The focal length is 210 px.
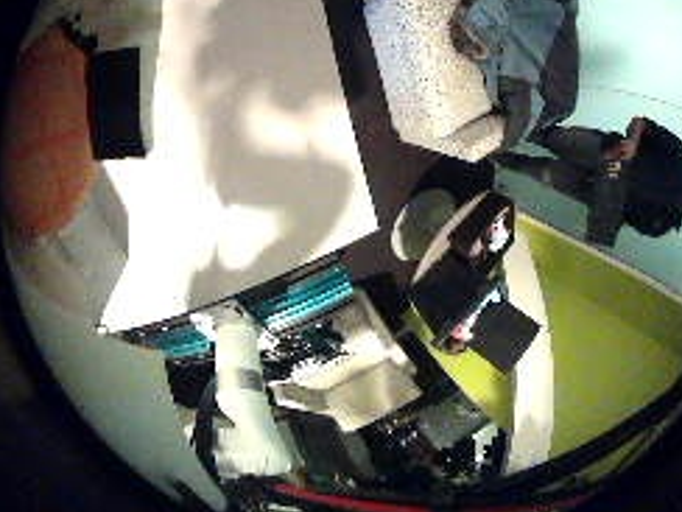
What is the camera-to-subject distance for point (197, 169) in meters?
0.24

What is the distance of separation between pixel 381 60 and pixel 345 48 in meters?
0.19

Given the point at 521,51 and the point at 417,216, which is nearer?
the point at 521,51

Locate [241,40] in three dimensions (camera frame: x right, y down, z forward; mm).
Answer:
(-139, -235, 151)

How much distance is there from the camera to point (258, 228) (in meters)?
0.31

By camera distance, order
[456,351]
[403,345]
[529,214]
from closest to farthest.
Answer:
[456,351]
[529,214]
[403,345]

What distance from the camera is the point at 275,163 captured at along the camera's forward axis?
0.865 feet

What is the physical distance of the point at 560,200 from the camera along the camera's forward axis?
1.09m

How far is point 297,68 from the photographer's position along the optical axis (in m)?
0.19

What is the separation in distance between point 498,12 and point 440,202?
127.7 cm

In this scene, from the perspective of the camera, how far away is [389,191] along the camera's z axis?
122.4 cm

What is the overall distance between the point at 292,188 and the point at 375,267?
1.34 metres

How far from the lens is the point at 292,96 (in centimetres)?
21.4

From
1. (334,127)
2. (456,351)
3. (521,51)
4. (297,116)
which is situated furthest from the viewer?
(456,351)

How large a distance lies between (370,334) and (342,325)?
7.38 inches

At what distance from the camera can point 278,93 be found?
20.7 centimetres

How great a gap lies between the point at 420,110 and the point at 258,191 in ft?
2.39

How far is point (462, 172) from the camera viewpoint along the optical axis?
135.0 centimetres

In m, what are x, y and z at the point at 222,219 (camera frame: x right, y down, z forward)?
(-0.174, -0.041, 0.290)

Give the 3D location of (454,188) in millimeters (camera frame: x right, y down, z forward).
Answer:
(872, -473, 1405)

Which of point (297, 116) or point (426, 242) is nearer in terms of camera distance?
point (297, 116)

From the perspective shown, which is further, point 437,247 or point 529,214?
point 529,214

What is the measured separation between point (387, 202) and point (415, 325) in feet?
4.47
